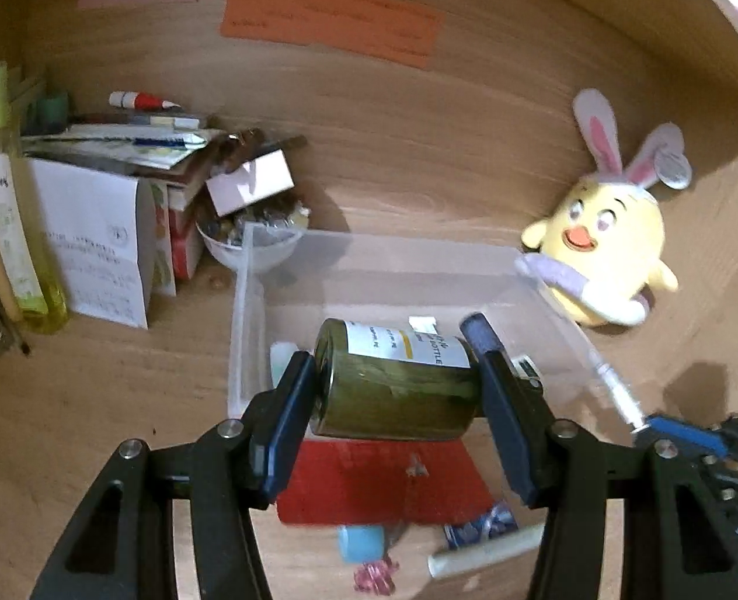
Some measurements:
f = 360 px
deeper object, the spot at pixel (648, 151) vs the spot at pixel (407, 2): spot at pixel (648, 151)
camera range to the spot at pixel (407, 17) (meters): 0.258
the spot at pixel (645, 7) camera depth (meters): 0.166
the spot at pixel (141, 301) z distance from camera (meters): 0.241
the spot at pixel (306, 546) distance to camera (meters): 0.171
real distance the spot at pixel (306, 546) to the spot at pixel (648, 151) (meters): 0.506
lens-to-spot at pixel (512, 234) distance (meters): 0.446
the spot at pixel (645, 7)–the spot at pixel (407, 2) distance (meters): 0.231
